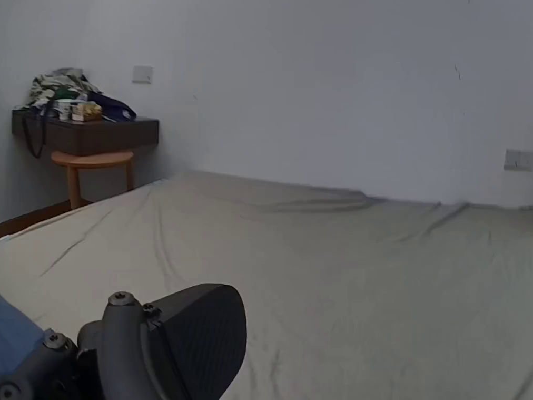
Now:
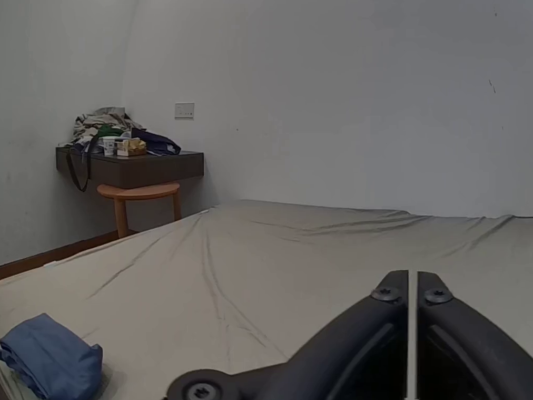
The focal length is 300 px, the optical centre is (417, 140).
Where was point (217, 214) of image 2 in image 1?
[170, 185]
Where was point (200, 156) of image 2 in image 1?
[156, 124]
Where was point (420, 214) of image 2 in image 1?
[375, 196]
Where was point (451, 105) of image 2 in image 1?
[414, 88]
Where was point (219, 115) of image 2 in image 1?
[177, 81]
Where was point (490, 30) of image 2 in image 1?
[462, 16]
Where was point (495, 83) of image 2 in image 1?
[461, 70]
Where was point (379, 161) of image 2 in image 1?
[338, 139]
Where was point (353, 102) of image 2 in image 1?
[315, 77]
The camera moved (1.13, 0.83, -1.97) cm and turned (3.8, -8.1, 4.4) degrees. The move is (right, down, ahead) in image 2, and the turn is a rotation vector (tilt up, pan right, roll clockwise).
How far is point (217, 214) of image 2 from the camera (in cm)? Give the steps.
Match in image 1: (170, 185)
Lens distortion: too large to triangulate
Estimated depth ~ 115.8 cm
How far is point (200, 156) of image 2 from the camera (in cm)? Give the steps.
Match in image 1: (156, 124)
Lens distortion: too large to triangulate
Estimated depth ~ 146.4 cm
